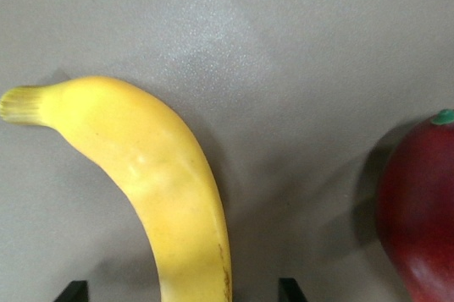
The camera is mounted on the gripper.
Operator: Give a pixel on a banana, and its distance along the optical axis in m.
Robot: (177,236), 0.131 metres
